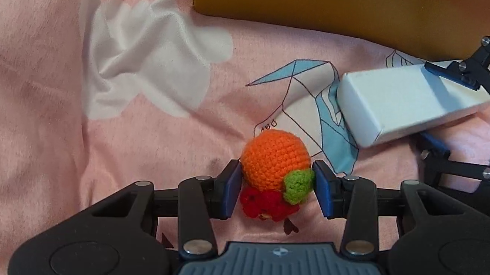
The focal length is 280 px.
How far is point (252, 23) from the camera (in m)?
0.205
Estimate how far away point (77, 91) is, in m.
0.142
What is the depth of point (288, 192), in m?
0.133
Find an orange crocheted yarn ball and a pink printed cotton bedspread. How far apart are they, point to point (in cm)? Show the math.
Orange crocheted yarn ball: pixel (271, 155), depth ≈ 14.2 cm
Pink printed cotton bedspread: pixel (109, 85), depth ≈ 17.0 cm
Difference across the image ≈ 12.3 cm
Depth difference = 17.0 - 14.2 = 2.8 cm
Total distance = sqrt(difference across the image^2 + depth difference^2) = sqrt(12.3^2 + 2.8^2) = 12.6 cm
